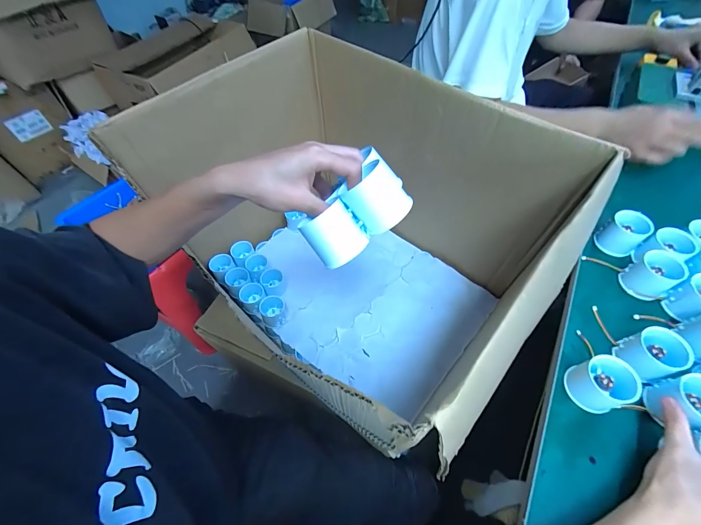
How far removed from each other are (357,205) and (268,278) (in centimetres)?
47.4

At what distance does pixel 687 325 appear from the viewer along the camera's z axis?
0.405m

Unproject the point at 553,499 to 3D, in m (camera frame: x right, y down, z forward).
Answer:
(0.214, 0.249, 0.325)

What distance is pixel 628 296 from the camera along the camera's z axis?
0.453m

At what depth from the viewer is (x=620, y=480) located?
329 millimetres

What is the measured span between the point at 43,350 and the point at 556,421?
1.649ft

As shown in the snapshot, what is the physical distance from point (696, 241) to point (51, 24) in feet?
6.917

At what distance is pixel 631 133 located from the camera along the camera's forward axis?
21.72 inches

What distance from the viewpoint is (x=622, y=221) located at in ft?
1.575

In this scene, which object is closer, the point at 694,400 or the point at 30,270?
the point at 30,270

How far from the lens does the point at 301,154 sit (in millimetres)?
289

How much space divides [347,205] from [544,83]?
110.3 cm

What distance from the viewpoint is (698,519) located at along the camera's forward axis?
0.881 feet

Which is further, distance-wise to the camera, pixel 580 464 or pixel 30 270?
pixel 580 464

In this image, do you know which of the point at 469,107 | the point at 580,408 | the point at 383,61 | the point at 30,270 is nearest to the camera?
the point at 30,270

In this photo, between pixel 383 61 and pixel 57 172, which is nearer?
pixel 383 61

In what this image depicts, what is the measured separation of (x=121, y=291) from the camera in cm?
32.5

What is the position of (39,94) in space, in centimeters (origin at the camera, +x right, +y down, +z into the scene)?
(-138.7, -75.0, 138.4)

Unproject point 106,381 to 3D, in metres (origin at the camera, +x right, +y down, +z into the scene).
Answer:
(-0.196, 0.095, 0.248)

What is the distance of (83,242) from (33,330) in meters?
0.142

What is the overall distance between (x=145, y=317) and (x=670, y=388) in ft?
2.007

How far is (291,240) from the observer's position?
80.5 cm

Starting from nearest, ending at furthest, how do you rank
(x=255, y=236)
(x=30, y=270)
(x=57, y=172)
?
1. (x=30, y=270)
2. (x=255, y=236)
3. (x=57, y=172)
